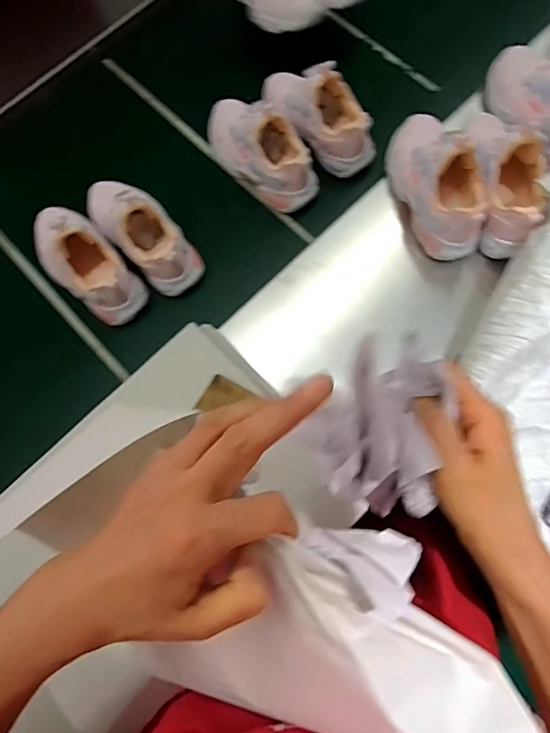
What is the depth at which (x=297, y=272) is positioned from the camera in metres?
0.62

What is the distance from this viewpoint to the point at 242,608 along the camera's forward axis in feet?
0.71

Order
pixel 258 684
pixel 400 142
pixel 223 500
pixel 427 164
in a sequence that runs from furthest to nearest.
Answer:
pixel 400 142
pixel 427 164
pixel 258 684
pixel 223 500

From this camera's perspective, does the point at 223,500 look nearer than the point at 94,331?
Yes

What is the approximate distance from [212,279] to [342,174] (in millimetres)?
236

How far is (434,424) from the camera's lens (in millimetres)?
275

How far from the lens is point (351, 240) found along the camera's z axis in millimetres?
631

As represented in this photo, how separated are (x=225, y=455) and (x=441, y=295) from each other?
47.2 centimetres

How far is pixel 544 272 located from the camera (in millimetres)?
490

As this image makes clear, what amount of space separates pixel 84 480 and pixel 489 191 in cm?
53.4

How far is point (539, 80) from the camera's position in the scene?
0.60 meters

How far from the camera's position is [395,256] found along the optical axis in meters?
0.62

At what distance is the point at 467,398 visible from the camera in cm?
28.1

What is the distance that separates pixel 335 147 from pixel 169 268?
0.28 meters

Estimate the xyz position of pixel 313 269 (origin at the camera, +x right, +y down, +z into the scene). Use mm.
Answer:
(50, -126, 620)

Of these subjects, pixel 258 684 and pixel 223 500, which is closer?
pixel 223 500

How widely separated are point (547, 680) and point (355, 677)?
0.436ft

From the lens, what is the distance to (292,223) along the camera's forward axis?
0.66m

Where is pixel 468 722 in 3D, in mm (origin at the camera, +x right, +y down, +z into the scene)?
(90, 167, 224)

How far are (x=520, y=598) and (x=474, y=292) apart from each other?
1.398ft

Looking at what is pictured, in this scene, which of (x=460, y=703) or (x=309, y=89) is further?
(x=309, y=89)

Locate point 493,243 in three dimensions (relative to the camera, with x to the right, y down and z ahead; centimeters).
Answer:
(27.4, -15.4, 60.0)

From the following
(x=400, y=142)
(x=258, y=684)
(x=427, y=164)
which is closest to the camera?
(x=258, y=684)
